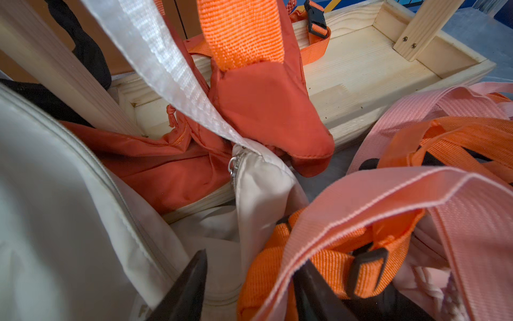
The end effector reaches the bag at (362, 209) with its fingertips after moving 45 millimetres right, 37 millimetres up and 6 millimetres back.
